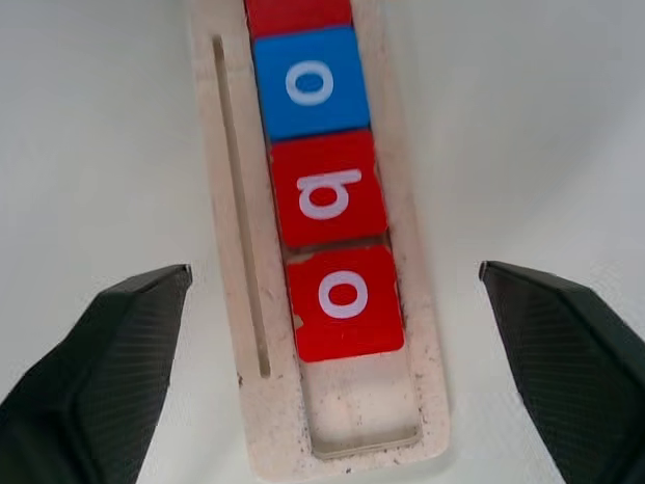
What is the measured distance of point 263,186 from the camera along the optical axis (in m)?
0.119

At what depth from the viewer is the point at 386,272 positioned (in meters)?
0.113

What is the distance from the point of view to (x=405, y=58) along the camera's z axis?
0.139 meters

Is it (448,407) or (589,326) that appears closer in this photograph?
(589,326)

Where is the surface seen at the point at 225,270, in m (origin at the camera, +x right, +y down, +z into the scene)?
(-0.028, 0.008, 0.118)

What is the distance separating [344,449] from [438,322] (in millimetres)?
49

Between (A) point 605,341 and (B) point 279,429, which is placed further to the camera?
(B) point 279,429

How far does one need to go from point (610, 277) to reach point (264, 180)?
0.119 meters

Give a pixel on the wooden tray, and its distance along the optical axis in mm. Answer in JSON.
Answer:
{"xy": [233, 306], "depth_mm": 118}

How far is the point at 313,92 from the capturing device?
0.379ft

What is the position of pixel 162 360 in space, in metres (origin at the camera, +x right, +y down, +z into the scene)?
(-0.033, 0.025, 0.084)

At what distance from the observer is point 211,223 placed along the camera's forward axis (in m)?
0.136

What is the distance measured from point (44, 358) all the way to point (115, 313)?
0.012 meters

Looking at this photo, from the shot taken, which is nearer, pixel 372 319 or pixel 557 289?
pixel 557 289

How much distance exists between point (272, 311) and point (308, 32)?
8.0 cm

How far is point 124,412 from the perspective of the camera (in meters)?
0.068

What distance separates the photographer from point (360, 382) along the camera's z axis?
11.9cm

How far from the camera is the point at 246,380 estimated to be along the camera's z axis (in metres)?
0.116
